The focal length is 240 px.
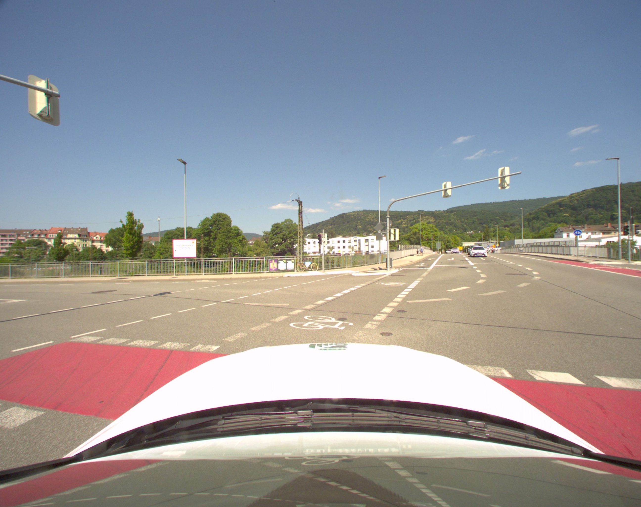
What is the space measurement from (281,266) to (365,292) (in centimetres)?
1200

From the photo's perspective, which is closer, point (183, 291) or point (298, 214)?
point (183, 291)

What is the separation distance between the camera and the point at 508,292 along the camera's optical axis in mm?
8038

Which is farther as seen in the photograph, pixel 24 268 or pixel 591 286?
pixel 24 268

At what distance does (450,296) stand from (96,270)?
85.3 feet

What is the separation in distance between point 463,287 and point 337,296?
5045mm

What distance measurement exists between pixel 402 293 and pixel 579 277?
10066mm

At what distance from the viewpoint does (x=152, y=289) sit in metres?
11.7

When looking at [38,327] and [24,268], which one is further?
[24,268]

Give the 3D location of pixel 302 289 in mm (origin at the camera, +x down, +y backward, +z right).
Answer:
(1547, -10182, -938)

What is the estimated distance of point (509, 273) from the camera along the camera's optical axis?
45.4 feet

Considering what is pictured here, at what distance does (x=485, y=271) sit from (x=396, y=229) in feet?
20.7

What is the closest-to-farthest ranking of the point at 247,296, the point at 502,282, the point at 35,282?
the point at 247,296 < the point at 502,282 < the point at 35,282

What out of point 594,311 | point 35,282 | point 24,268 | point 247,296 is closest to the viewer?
point 594,311

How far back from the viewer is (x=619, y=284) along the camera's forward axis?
30.9ft

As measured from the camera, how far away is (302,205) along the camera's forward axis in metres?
29.5

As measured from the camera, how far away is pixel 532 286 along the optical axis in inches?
363

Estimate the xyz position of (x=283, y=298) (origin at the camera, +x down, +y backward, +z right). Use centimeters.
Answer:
(158, -826, -143)

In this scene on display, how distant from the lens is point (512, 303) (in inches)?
253

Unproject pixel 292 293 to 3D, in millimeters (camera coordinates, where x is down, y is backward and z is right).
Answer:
(1565, -9123, -1243)

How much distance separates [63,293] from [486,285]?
737 inches

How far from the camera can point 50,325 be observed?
571 centimetres

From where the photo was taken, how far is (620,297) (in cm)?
690
